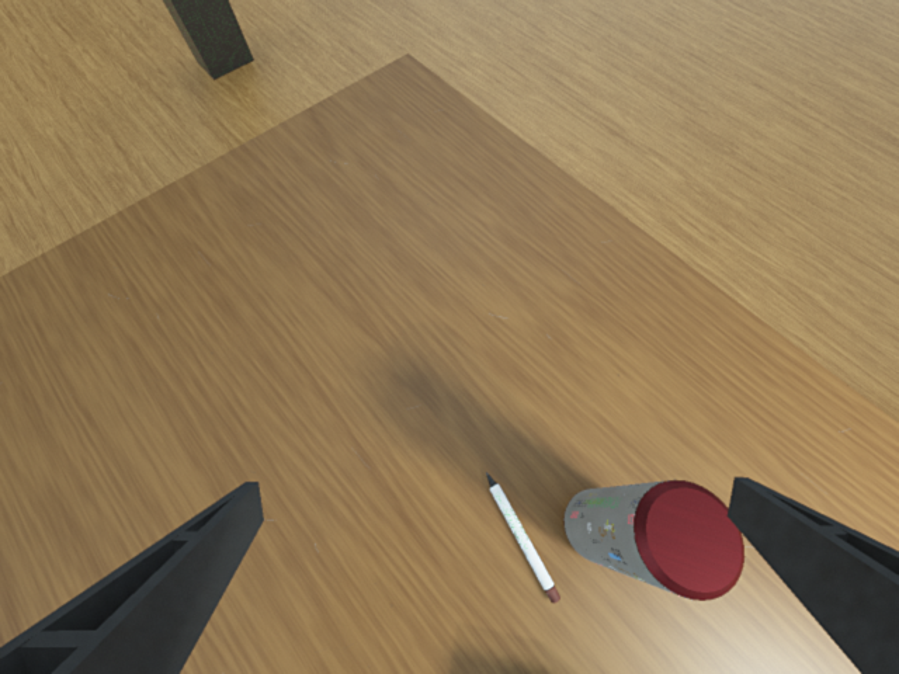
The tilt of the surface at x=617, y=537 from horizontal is 90 deg.
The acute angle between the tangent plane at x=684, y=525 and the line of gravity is 90 deg.
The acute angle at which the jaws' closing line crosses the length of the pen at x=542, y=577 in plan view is 62 deg.
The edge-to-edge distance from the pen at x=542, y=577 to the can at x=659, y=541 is 0.027m.
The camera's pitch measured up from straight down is 23 deg.
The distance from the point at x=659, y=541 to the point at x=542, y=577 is 0.134m.
